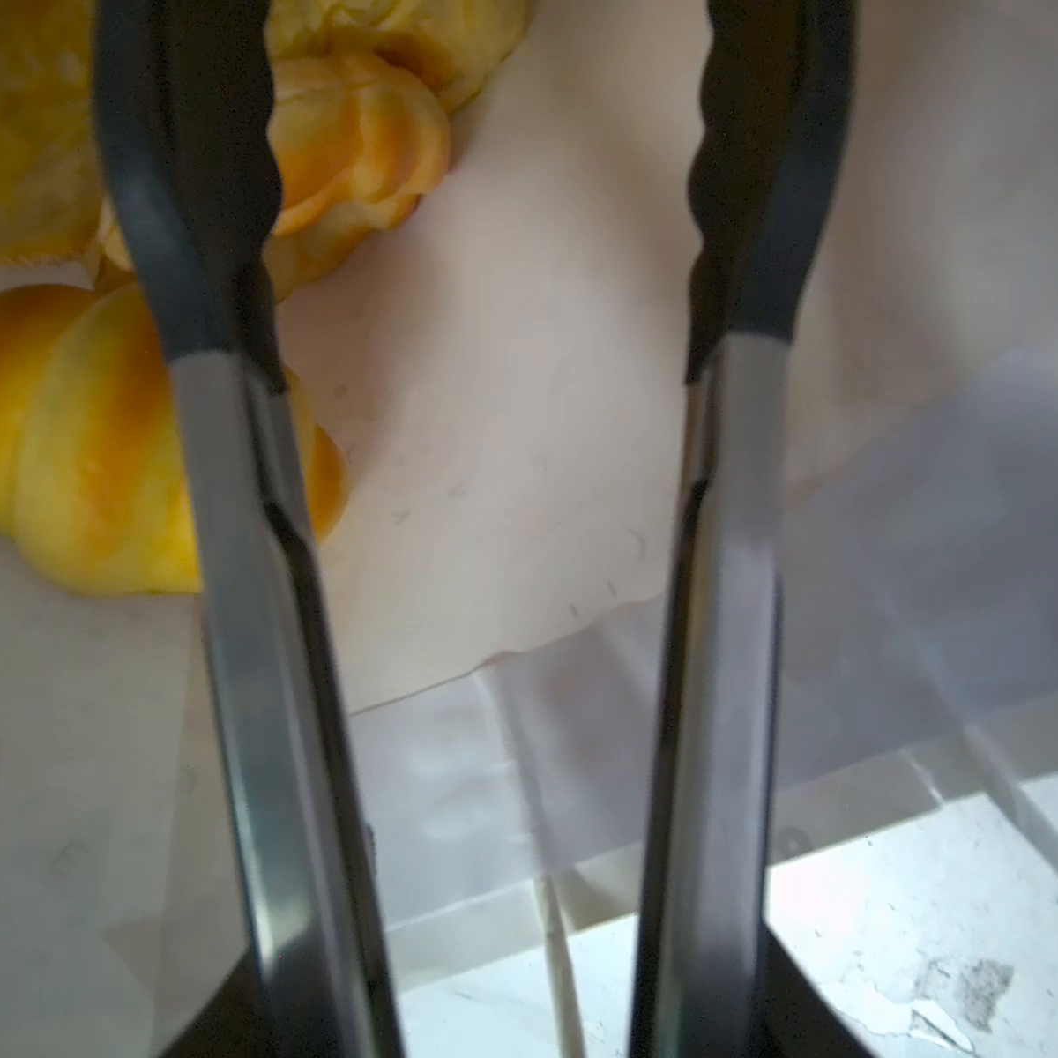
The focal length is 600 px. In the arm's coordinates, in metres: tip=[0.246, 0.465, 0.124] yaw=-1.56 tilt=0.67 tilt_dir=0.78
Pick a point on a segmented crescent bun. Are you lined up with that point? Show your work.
Segmented crescent bun: pixel (85, 440)
Going straight down, the gripper lands at: (659, 687)
Offset right in the picture ≈ -0.107 m
Offset up in the picture ≈ 0.066 m
Picture right, in the arm's axes = (cos(yaw), sin(yaw)) = (cos(-1.56), sin(-1.56)) = (0.011, -1.000)
Picture up, in the arm's axes = (-sin(yaw), cos(yaw)) = (1.000, 0.011)
Move = offset right · picture right + offset up · picture up = -0.107 · (0.011, -1.000) + 0.066 · (1.000, 0.011) = (0.065, 0.108) m
Goal = tip + move = (0.246, 0.465) + (0.065, 0.108) = (0.311, 0.573) m
Length of the move = √(0.065² + 0.108²) = 0.126 m
Lined up (within 0.02 m)? 0.126 ≥ 0.02, so no
